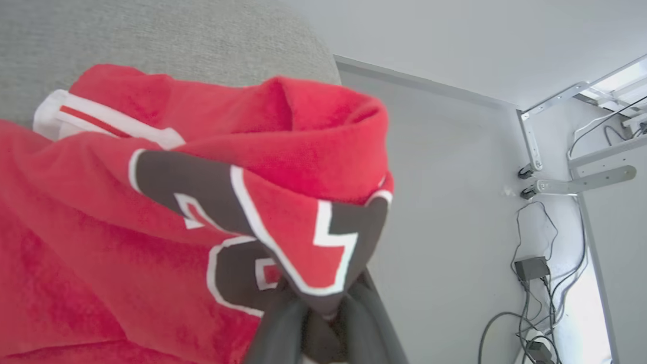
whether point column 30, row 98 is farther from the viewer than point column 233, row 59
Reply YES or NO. NO
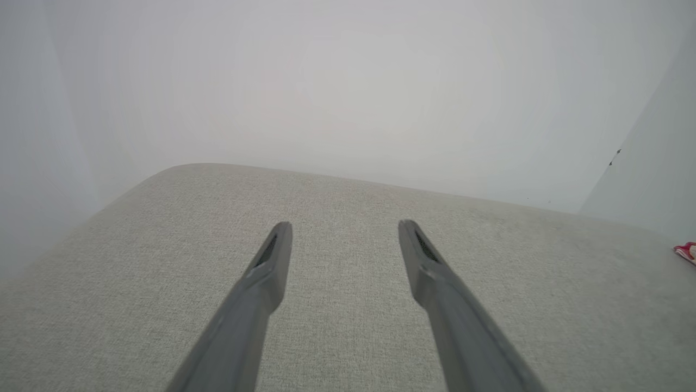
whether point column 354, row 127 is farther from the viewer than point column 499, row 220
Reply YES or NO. YES
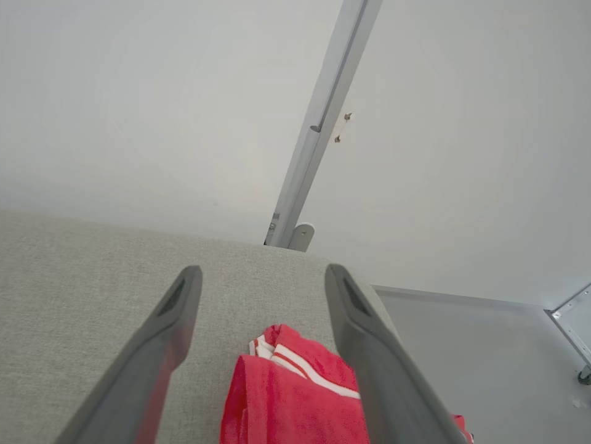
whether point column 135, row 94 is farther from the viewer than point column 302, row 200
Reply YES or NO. NO
